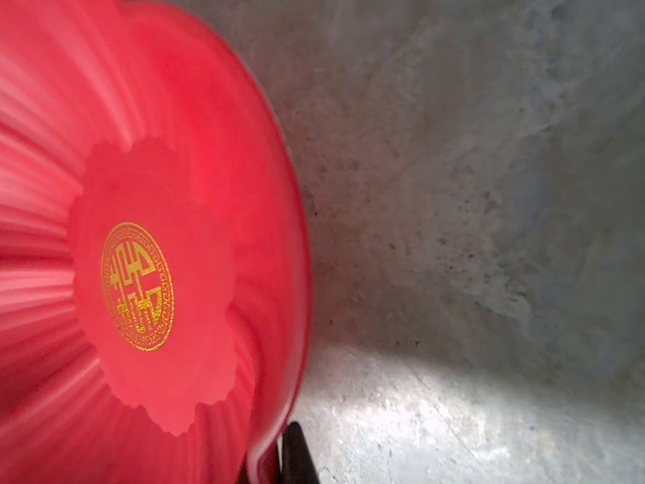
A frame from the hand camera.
Question: Which lies at the greater depth: the spot at (x=58, y=368) or the spot at (x=393, y=248)?
Answer: The spot at (x=58, y=368).

Question: What's the camera's distance to the spot at (x=381, y=9), in cm?
Answer: 10.0cm.

Question: How far back from the lens is the spot at (x=478, y=210), in cm?
Answer: 9.8cm.

Question: What's the 3D distance the spot at (x=16, y=37) to the spot at (x=341, y=132), in cm?
Answer: 12.9cm.

